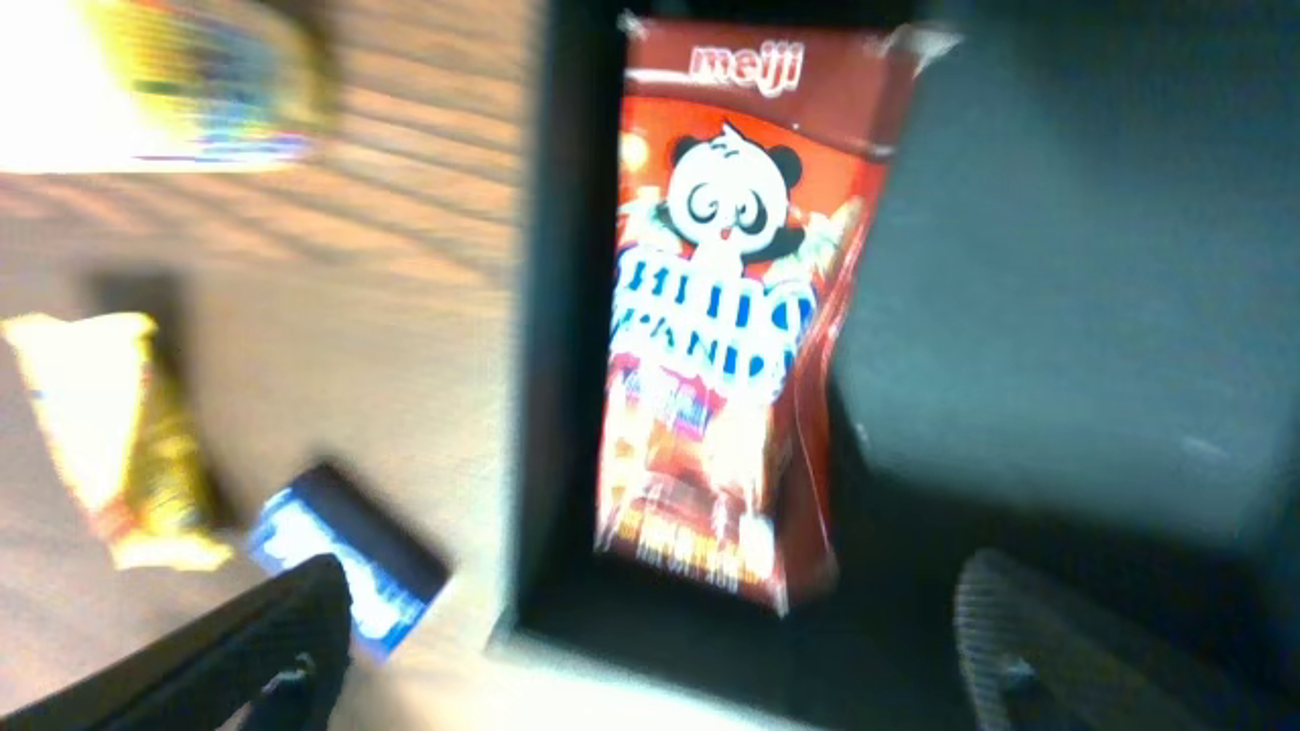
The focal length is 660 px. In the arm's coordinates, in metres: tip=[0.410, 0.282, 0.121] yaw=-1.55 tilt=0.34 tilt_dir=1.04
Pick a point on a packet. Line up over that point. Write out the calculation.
Packet: pixel (106, 403)
Going straight down, the gripper lands at: (732, 429)
Gap right in the image ≈ -0.265 m
Gap up in the image ≈ -0.029 m (as if seen from straight overhead; perspective puts the point's pixel above the landing spot)
Image right, in the arm's axes = (cos(yaw), sin(yaw)) = (cos(-1.55), sin(-1.55)) = (0.021, -1.000)
Image up, in the arm's axes = (-sin(yaw), cos(yaw)) = (1.000, 0.021)
Move = gap right × image right + gap up × image up = -0.265 × (0.021, -1.000) + (-0.029) × (1.000, 0.021) = (-0.035, 0.264) m
Target = tip + move = (0.410, 0.282) + (-0.035, 0.264) = (0.375, 0.546) m
Length of the move = √((-0.035)² + 0.264²) = 0.266 m
Already lined up (within 0.02 m)? 0.266 ≥ 0.02, so no
